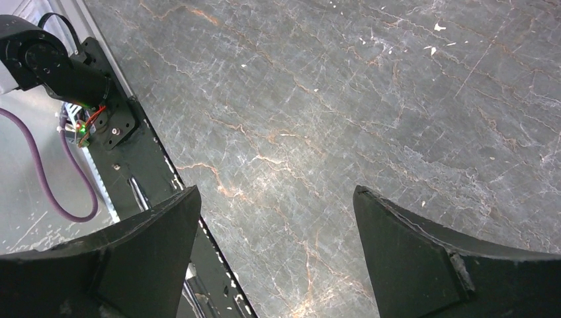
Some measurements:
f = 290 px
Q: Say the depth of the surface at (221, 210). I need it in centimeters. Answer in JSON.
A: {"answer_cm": 36.2}
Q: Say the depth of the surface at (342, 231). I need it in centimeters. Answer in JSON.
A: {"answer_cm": 30.8}
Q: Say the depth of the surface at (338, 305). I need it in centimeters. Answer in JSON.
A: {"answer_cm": 30.1}
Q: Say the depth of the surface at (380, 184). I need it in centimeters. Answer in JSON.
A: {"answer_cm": 30.0}
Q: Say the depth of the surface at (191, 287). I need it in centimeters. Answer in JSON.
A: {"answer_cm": 36.3}
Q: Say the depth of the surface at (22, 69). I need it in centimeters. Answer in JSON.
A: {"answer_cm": 33.1}
